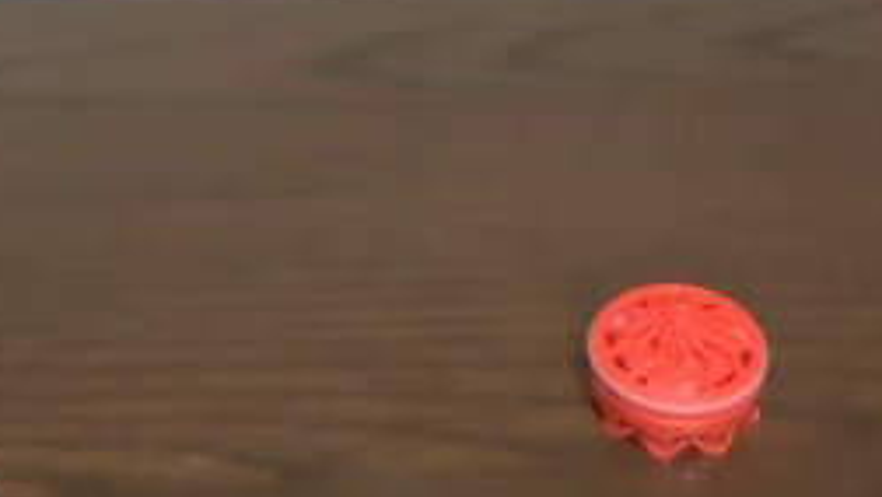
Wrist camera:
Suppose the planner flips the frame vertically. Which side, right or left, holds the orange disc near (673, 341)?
Right.
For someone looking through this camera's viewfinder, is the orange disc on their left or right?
Right.
